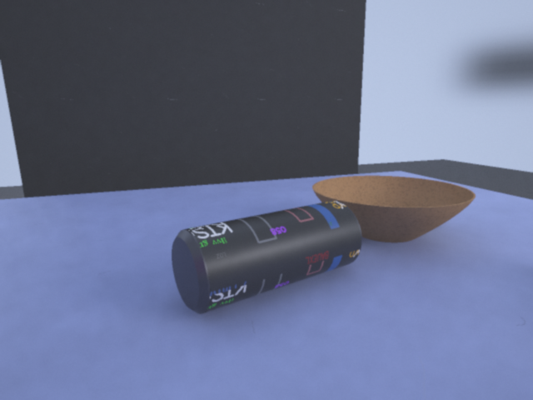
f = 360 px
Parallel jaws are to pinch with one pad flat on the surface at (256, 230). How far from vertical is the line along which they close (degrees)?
31 degrees

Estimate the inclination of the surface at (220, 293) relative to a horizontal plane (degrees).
76 degrees

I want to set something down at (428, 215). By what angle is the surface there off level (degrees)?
54 degrees

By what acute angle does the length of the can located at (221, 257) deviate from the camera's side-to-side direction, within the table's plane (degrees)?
34 degrees

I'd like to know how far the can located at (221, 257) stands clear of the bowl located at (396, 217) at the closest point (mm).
18 mm

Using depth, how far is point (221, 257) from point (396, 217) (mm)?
162 mm

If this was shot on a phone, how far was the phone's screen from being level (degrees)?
76 degrees

